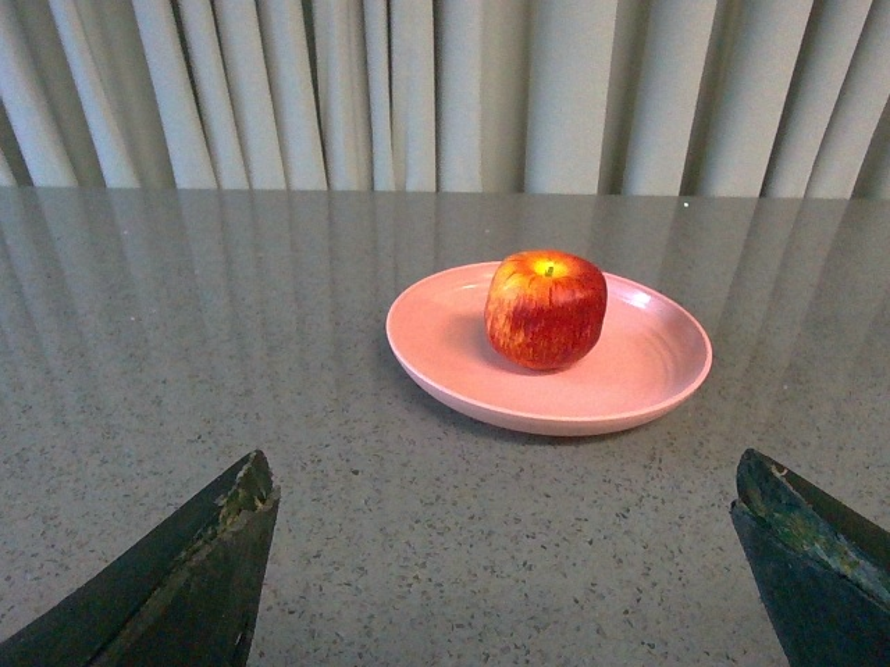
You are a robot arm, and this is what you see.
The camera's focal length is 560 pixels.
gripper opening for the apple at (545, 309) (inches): 3
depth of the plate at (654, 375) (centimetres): 33
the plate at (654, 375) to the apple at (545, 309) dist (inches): 3
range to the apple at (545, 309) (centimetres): 30
